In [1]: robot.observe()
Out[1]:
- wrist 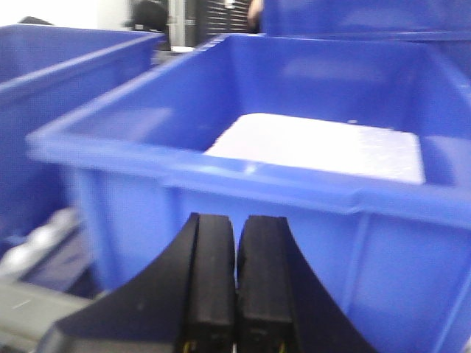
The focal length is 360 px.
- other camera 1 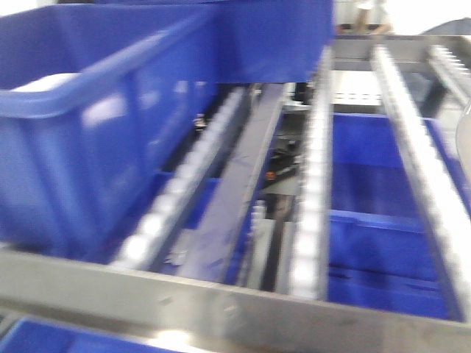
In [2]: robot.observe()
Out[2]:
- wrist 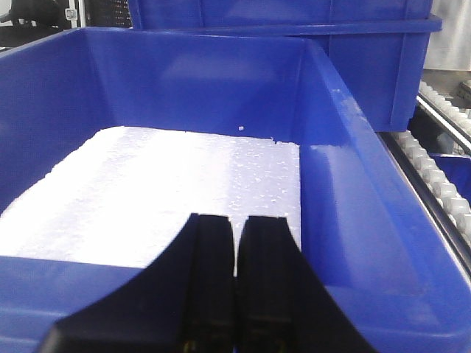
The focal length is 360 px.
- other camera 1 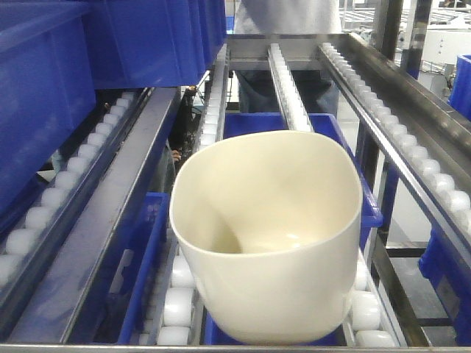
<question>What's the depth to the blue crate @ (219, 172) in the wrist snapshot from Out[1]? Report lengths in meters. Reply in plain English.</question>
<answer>It's 0.237 m away.</answer>
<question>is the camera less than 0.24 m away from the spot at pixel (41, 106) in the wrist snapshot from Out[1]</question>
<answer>No.</answer>
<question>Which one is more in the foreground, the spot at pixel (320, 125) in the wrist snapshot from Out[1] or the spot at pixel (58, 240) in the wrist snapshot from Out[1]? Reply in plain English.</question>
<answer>It's the spot at pixel (58, 240) in the wrist snapshot from Out[1].</answer>
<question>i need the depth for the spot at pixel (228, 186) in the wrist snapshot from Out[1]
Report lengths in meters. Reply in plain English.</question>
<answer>The spot at pixel (228, 186) in the wrist snapshot from Out[1] sits about 0.235 m away.</answer>
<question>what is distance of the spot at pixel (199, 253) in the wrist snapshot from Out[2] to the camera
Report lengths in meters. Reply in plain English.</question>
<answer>Roughly 0.094 m.</answer>
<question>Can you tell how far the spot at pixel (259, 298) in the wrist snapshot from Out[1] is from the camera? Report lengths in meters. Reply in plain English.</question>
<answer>Around 0.079 m.</answer>
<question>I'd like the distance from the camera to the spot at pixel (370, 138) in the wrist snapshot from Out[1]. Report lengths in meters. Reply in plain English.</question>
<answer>It's 0.588 m away.</answer>
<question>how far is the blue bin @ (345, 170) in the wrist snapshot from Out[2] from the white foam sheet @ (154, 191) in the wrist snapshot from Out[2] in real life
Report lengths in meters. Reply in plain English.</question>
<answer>That's roughly 0.212 m.</answer>
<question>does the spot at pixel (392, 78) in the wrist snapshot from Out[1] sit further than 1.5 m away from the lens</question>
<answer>No.</answer>
